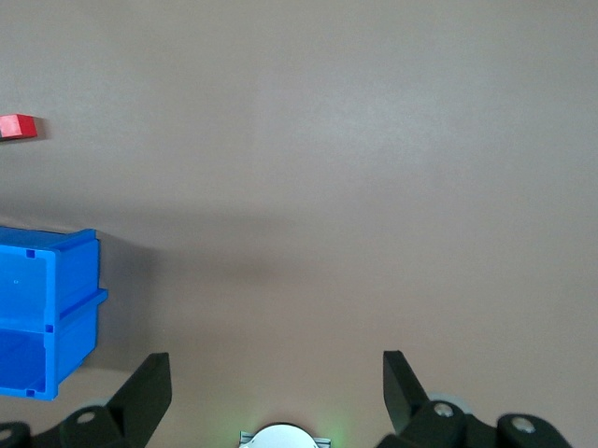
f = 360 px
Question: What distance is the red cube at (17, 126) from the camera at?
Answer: Approximately 61.7 cm.

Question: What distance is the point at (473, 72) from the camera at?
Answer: Approximately 59.8 cm.

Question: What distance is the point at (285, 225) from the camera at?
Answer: Approximately 66.1 cm.

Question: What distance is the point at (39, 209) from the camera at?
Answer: Approximately 67.6 cm.

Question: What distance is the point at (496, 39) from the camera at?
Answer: Approximately 58.6 cm.

